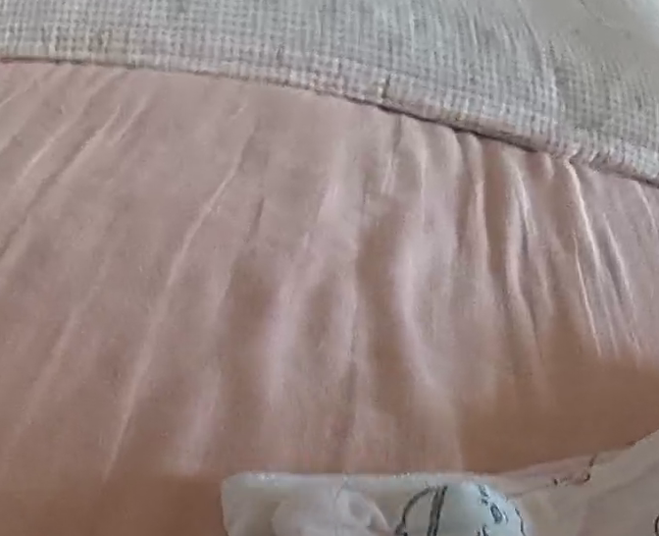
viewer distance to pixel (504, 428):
180 mm.
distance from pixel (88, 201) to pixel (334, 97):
137 mm.
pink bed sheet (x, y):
(239, 262)
